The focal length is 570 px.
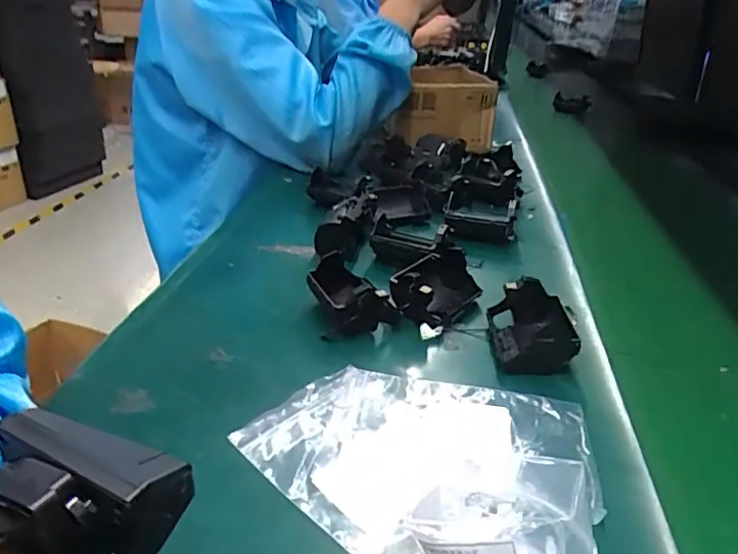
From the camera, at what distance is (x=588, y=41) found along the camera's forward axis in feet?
6.57

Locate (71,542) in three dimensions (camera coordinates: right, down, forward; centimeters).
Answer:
(-9.4, 8.4, 17.9)

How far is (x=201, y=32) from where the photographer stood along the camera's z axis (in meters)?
0.76

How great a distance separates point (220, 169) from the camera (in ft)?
2.85

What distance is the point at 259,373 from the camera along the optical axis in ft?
1.27

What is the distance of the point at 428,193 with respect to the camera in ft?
2.12

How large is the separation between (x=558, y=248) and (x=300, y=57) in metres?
0.44

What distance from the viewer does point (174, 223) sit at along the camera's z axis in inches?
35.76

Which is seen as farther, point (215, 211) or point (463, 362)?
point (215, 211)

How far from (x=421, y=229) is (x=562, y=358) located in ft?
0.85

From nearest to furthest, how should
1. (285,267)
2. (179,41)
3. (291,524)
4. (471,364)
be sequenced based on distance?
(291,524)
(471,364)
(285,267)
(179,41)

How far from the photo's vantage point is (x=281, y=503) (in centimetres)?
28.9

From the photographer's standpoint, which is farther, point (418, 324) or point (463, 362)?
point (418, 324)

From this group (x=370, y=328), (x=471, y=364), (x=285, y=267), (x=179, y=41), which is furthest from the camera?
(x=179, y=41)

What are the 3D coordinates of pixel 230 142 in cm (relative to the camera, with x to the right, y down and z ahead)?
(-20.8, -20.2, 85.1)

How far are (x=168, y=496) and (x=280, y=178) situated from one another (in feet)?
2.06

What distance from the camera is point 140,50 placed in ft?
2.78

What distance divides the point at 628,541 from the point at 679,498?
4.62 inches

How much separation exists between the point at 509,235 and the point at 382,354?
23.8 cm

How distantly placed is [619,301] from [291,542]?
105.8 cm

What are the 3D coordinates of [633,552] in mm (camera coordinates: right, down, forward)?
(124, 130, 266)

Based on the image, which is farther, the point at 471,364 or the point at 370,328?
the point at 370,328

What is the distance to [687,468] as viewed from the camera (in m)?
0.37
